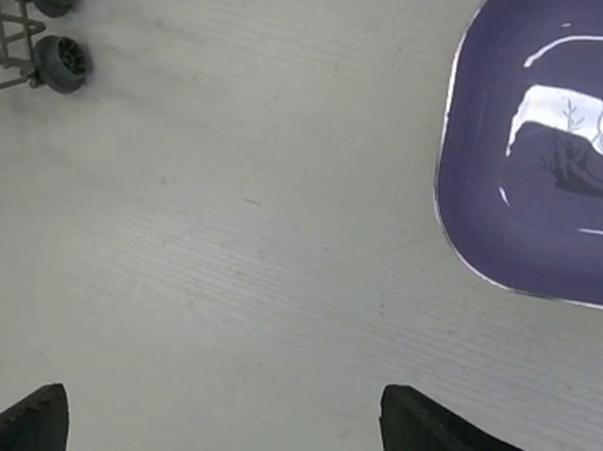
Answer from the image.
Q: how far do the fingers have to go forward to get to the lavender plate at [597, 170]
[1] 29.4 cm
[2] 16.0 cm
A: 2
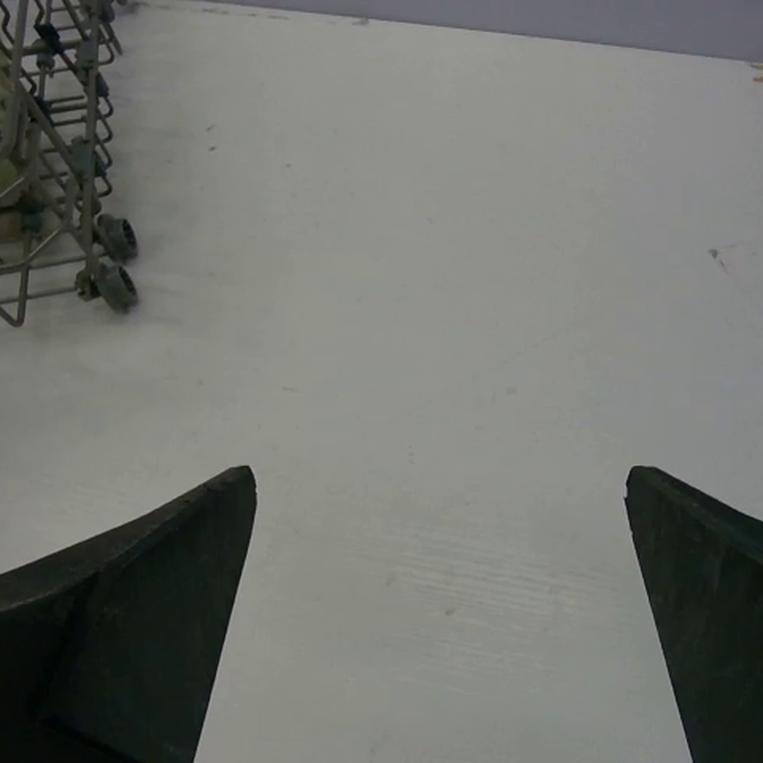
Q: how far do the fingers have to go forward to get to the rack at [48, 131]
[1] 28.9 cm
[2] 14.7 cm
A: 1
